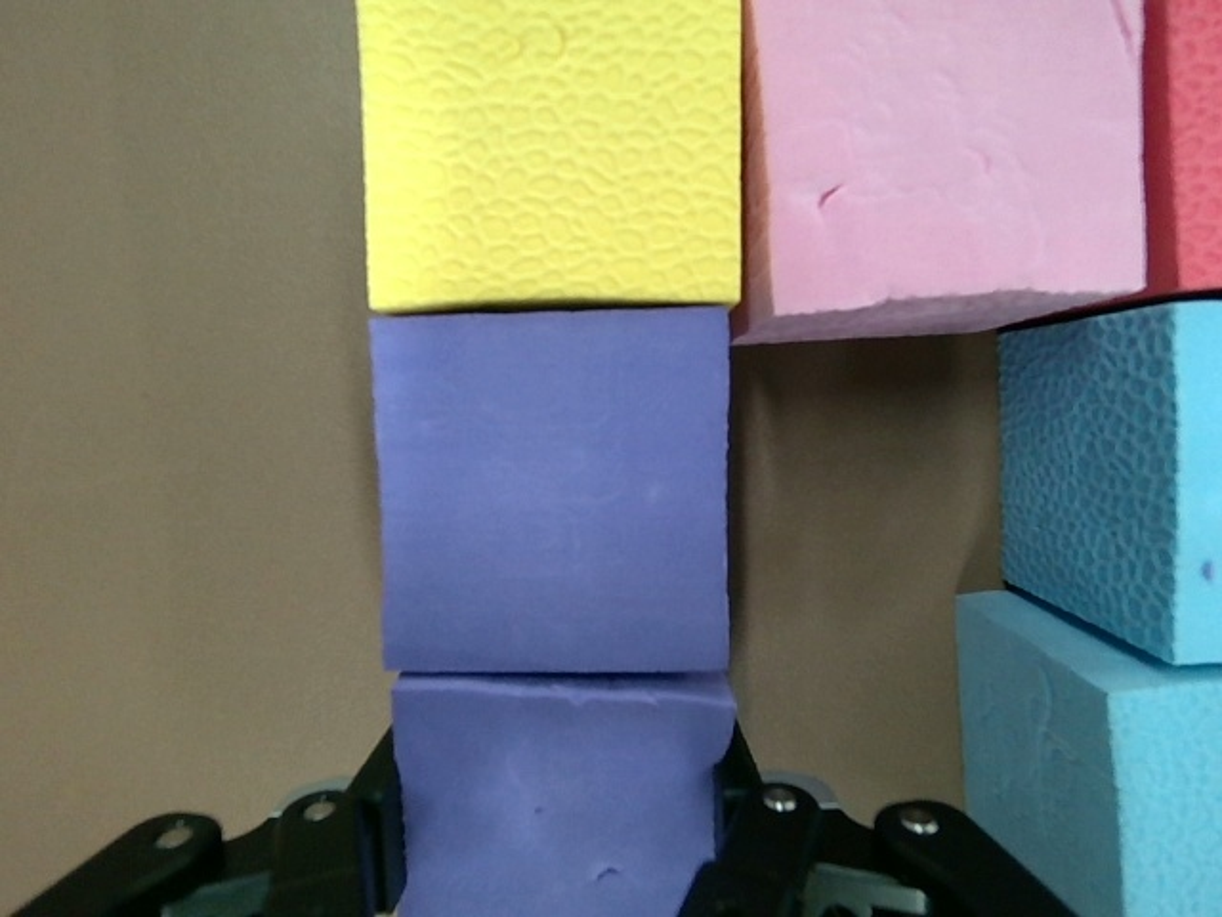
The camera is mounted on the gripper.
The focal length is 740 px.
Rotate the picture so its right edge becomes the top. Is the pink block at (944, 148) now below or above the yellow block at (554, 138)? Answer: Above
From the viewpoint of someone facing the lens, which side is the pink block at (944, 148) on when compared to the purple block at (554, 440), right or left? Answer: Left
